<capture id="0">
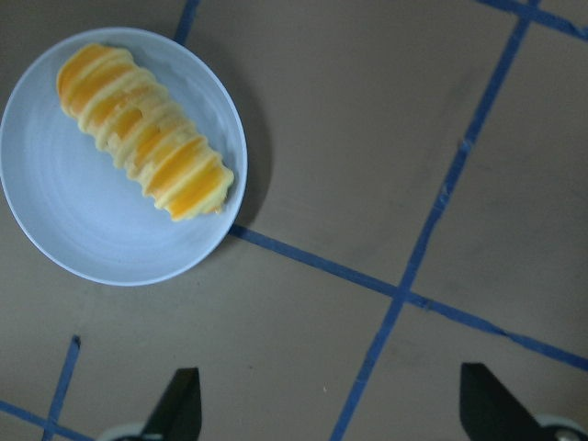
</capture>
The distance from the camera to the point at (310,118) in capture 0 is 34.2 centimeters.
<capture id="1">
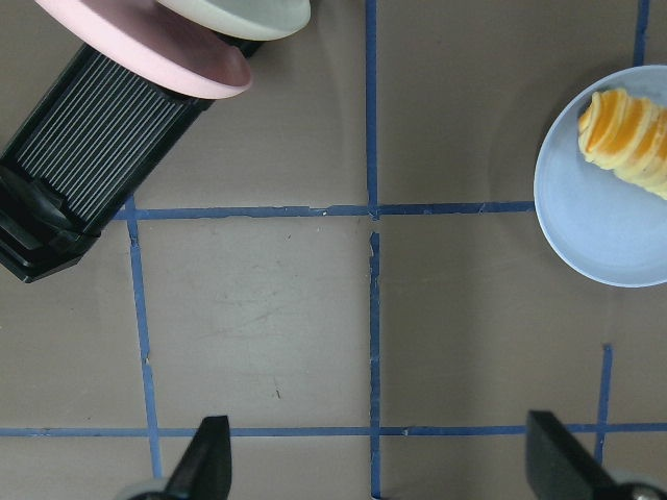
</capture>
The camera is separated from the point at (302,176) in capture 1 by 46.8 centimeters.
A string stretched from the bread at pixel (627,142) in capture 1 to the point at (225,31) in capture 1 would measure 33.8 centimeters.
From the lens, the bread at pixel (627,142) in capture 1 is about 41.1 centimeters away.
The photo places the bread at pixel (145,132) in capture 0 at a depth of 30.7 centimeters.
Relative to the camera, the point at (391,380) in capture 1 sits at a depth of 50.9 centimeters.
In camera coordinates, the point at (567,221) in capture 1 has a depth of 46.2 centimeters.
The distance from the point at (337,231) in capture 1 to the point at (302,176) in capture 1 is 6.4 centimeters.
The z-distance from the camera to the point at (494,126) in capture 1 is 45.6 centimeters.
